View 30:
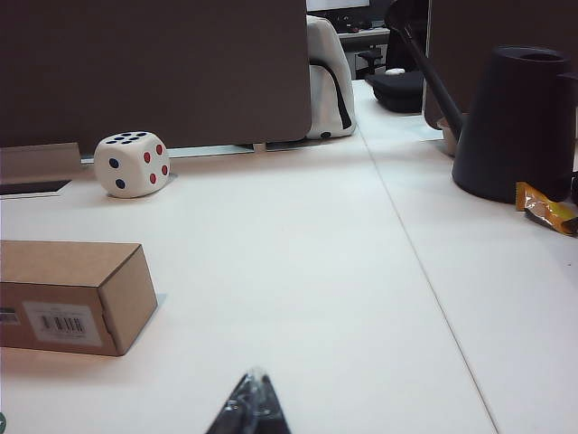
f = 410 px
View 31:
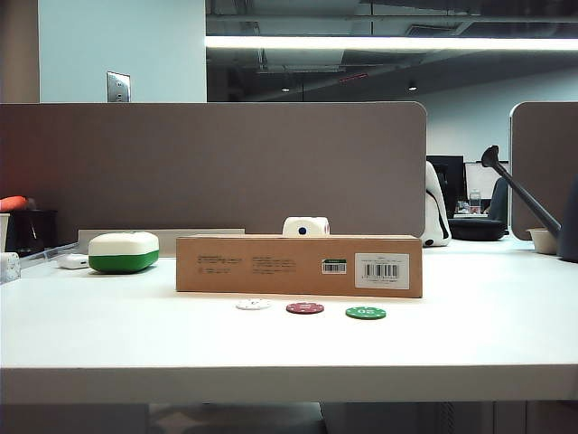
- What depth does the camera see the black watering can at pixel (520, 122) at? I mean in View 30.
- 48.2 centimeters
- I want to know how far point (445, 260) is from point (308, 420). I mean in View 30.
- 22.5 centimeters
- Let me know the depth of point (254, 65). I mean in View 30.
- 68.3 centimeters
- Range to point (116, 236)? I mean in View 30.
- 51.5 centimeters
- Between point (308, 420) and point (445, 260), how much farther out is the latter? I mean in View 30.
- 15.0 centimeters
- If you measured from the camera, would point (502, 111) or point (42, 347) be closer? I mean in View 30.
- point (42, 347)
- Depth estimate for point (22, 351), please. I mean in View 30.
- 34.2 centimeters
